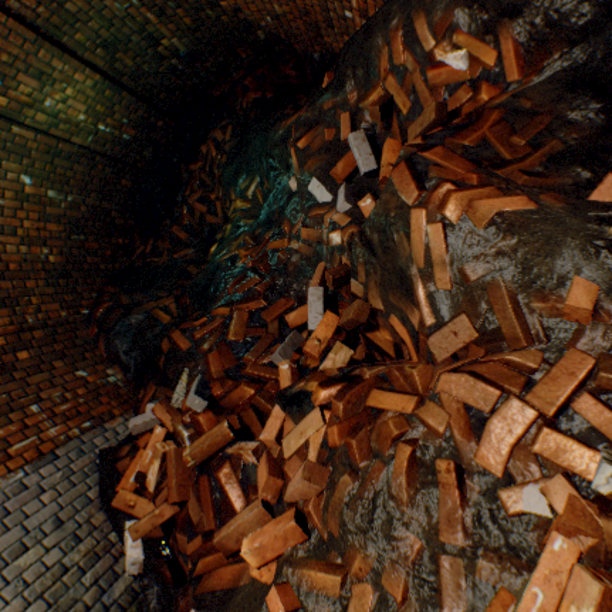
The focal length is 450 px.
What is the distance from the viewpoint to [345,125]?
3518 mm

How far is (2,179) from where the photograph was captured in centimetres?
453

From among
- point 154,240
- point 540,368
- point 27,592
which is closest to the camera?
point 540,368

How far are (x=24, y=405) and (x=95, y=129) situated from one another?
10.2ft

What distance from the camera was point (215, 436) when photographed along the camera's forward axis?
9.02ft

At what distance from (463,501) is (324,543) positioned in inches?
27.9

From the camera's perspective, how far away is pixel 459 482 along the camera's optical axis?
5.63ft

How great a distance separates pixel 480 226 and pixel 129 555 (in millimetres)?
2720

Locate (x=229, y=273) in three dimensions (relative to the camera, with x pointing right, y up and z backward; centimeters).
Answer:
(-68, 30, -407)

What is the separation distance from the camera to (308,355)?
9.92ft

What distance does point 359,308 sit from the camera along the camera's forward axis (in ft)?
8.65

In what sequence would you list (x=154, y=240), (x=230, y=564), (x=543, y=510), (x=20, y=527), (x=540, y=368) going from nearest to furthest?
(x=543, y=510), (x=540, y=368), (x=230, y=564), (x=20, y=527), (x=154, y=240)

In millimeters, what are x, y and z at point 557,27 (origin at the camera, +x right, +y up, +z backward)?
(1274, 1412, -2184)

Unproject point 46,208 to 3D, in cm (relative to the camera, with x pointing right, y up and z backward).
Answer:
(-293, 112, -514)

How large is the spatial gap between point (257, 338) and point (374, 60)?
2.23m

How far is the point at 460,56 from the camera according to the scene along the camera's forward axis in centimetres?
258

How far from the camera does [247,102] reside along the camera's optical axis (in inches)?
217

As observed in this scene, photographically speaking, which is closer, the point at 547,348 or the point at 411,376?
the point at 547,348

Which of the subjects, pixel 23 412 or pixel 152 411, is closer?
pixel 152 411

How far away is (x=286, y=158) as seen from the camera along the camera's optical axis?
436cm

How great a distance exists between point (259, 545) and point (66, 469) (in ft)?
7.94

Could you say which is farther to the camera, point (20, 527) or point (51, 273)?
point (51, 273)

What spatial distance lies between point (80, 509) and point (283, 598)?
2330 millimetres
